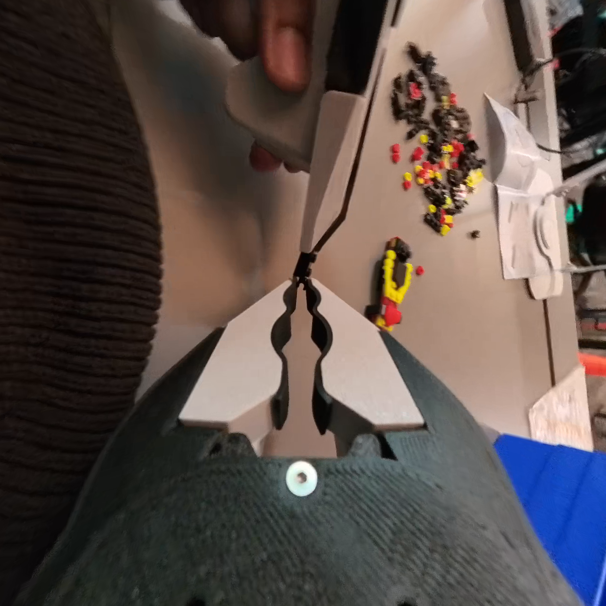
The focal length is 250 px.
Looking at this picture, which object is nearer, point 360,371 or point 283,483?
point 283,483

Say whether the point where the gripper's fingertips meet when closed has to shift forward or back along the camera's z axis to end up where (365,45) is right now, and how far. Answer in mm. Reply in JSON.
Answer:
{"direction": "back", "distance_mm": 73}

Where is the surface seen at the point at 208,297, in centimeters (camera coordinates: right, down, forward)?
(-5.4, -0.3, 14.6)

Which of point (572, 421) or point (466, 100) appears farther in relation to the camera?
point (572, 421)

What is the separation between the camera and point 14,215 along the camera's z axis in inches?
3.12

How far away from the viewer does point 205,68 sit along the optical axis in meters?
0.152

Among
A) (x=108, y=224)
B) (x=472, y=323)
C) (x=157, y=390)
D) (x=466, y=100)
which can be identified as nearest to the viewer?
(x=157, y=390)

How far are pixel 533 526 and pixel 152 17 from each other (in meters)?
0.438

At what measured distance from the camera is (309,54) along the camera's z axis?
3.66 inches

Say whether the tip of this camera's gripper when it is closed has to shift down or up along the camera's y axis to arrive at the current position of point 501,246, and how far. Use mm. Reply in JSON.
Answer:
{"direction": "up", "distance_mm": 64}

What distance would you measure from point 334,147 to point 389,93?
0.215 metres

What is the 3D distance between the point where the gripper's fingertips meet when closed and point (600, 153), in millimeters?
2391

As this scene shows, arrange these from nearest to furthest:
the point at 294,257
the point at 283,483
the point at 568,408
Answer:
the point at 283,483
the point at 294,257
the point at 568,408

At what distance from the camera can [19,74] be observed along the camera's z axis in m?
0.079

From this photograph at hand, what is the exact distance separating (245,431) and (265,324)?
4.0 centimetres

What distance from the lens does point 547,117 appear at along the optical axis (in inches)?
19.61

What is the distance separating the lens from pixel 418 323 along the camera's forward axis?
25.0 centimetres

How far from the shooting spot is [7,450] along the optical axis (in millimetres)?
80

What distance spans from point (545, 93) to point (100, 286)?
0.793 m

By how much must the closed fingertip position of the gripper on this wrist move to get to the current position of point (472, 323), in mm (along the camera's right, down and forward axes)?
(204, 40, 152)

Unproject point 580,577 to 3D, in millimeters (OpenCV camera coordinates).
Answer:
(184, 182, 168)

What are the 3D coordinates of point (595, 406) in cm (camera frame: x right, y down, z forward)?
(354.3, 125.4, 308.3)

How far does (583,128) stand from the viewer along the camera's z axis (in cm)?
148.6

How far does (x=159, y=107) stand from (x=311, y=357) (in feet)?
0.569

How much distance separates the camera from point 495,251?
34.7cm

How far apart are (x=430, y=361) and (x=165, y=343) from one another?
0.238 m

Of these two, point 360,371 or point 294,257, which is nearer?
point 360,371
